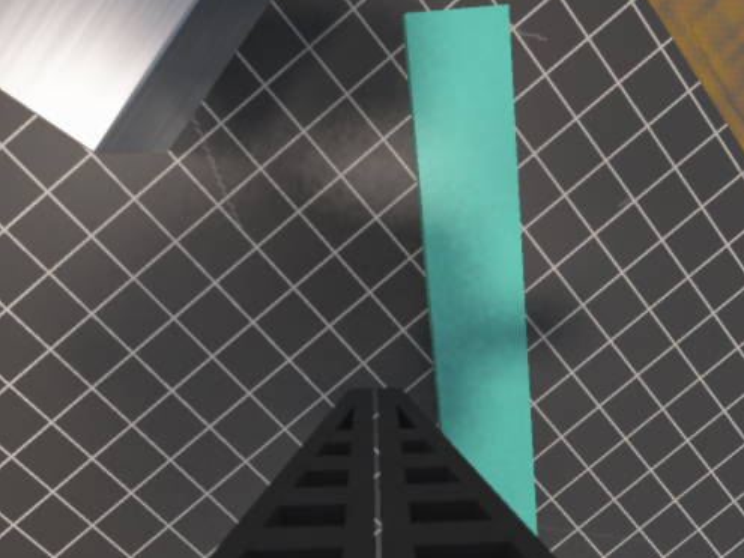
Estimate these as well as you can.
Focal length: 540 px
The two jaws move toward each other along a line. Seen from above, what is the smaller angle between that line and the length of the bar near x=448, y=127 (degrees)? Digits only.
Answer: 85
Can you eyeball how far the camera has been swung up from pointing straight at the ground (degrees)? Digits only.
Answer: 14
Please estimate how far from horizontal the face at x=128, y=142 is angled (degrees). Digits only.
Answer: 90
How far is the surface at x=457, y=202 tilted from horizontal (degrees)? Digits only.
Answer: 0
